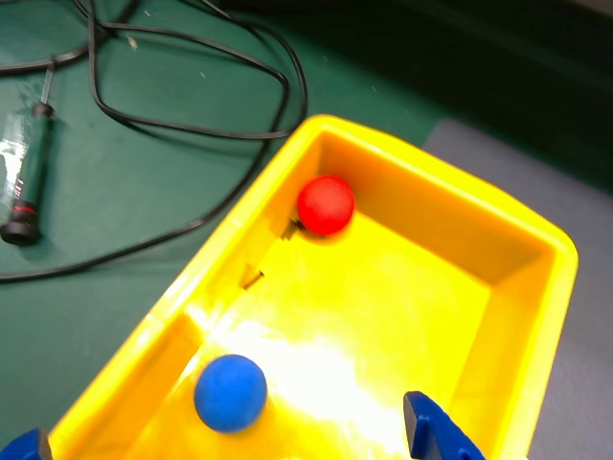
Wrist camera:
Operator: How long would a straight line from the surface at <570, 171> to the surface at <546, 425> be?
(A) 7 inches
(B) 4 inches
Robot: A
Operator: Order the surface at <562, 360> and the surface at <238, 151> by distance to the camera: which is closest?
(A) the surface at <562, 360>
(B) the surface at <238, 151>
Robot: A
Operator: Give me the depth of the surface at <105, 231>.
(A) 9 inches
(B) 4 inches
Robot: A
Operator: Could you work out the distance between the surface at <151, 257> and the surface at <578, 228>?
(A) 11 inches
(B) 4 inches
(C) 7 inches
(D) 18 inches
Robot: A
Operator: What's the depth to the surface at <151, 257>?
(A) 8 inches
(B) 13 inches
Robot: A
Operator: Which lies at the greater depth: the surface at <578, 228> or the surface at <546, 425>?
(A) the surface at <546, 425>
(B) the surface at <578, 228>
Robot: B
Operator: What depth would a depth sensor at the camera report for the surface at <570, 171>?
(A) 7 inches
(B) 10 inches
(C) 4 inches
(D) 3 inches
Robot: B
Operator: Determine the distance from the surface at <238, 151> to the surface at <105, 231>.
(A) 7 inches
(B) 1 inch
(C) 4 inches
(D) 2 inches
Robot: C
